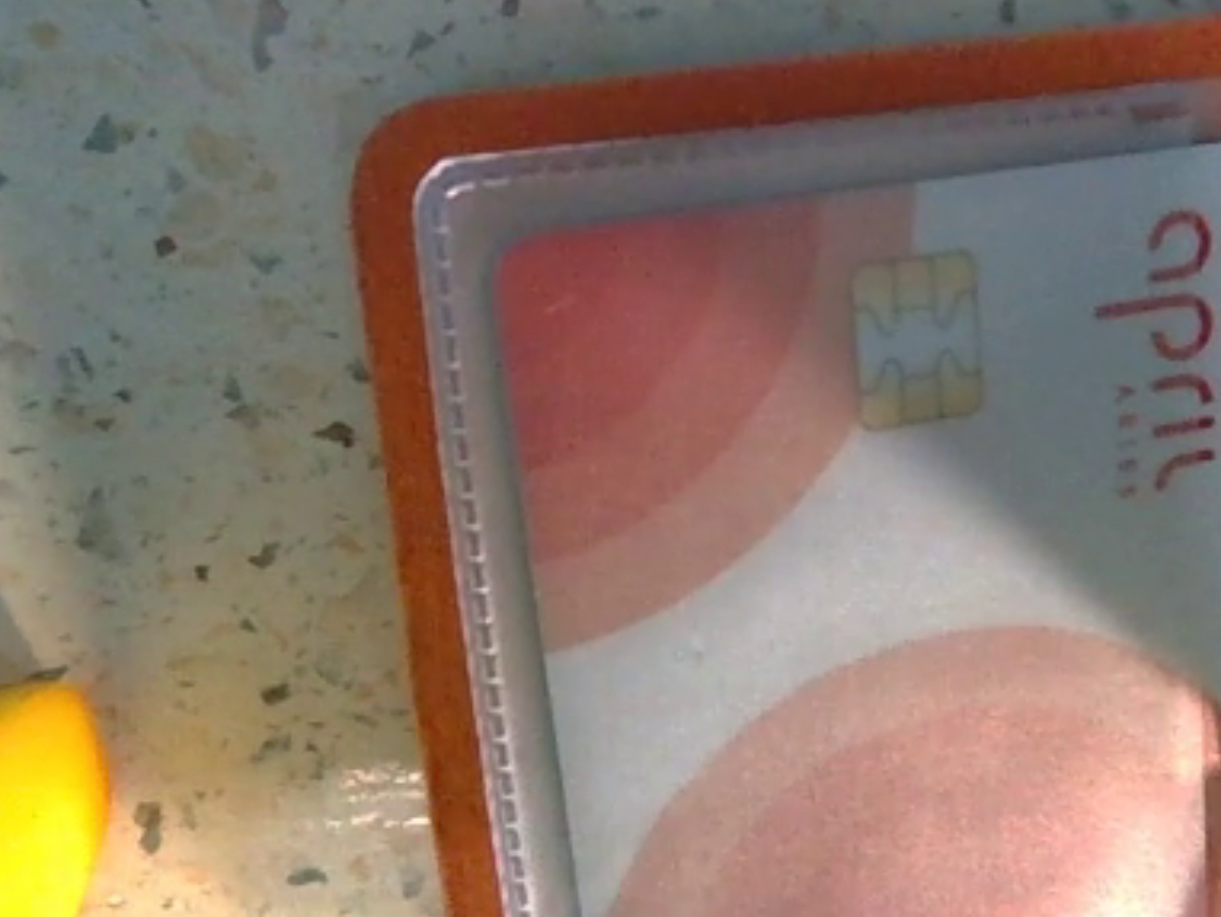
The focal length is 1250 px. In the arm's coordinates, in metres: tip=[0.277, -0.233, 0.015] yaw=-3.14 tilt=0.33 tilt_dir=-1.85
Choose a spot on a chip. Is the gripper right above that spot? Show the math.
Chip: at (922, 343)
Spot straight below the gripper: (713, 762)
Offset right in the image ~ 0.015 m
Offset up in the image ~ 0.032 m
Image right, in the arm's axes = (cos(yaw), sin(yaw)) = (cos(-3.14), sin(-3.14)) = (-1.000, -0.002)
Image up, in the arm's axes = (-sin(yaw), cos(yaw)) = (0.002, -1.000)
Move = offset right * image right + offset up * image up = 0.015 * (-1.000, -0.002) + 0.032 * (0.002, -1.000) = (-0.015, -0.032) m
New position = tip + move = (0.277, -0.233) + (-0.015, -0.032) = (0.262, -0.265) m
Distance to move = sqrt((-0.015)**2 + (-0.032)**2) = 0.035 m
Lined up (within 0.02 m)? 0.035 >= 0.02, so no
